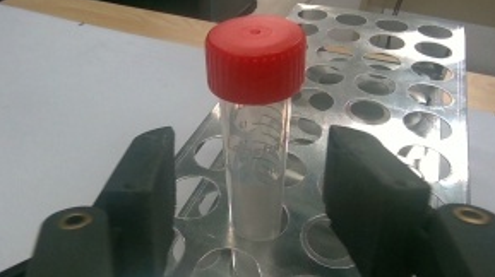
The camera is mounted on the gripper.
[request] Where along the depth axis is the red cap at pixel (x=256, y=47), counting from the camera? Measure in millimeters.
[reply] 63 mm.
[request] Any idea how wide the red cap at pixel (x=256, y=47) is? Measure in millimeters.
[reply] 17 mm.
